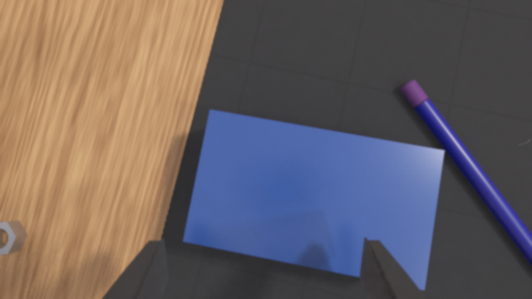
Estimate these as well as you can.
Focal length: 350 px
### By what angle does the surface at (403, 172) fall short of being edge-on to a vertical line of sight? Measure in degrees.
about 90°

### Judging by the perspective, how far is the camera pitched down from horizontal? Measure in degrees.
about 84°

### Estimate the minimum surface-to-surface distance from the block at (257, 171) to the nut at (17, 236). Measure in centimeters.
about 9cm

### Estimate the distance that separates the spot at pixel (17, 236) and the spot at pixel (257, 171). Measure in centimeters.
about 13cm

